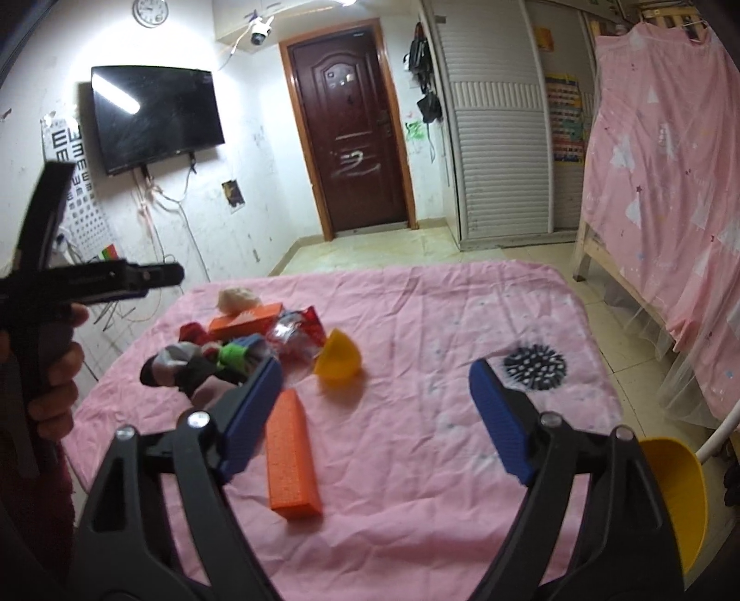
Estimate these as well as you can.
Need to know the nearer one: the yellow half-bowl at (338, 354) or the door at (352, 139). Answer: The yellow half-bowl.
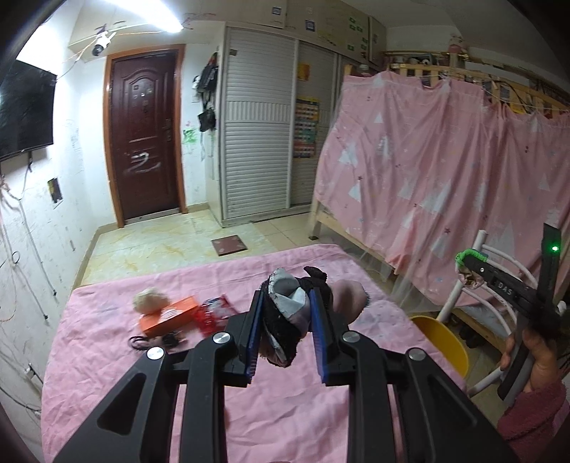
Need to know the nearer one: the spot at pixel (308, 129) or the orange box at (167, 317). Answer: The orange box at (167, 317).
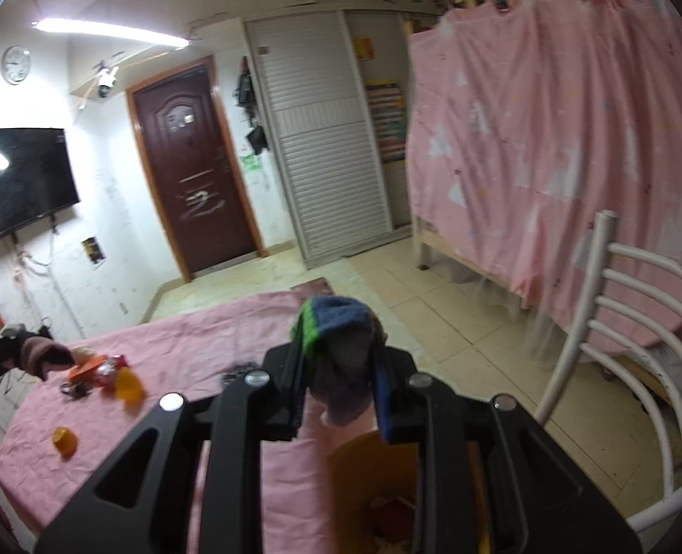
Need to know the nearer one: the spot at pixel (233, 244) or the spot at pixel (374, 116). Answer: The spot at pixel (374, 116).
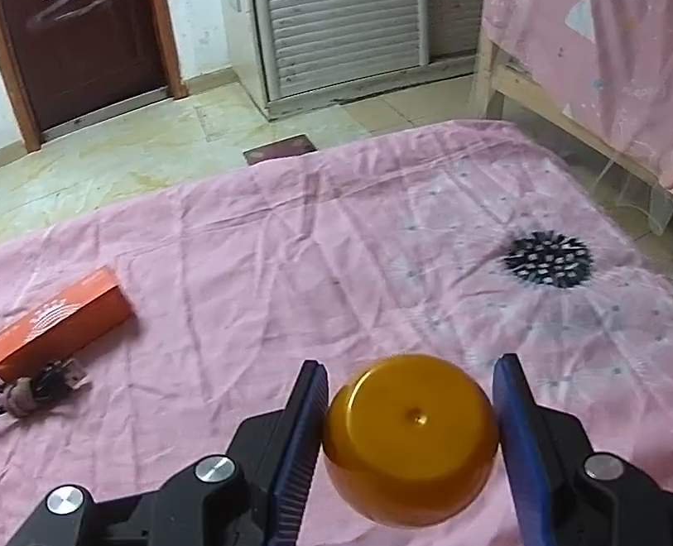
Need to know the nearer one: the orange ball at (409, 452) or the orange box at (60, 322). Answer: The orange ball.
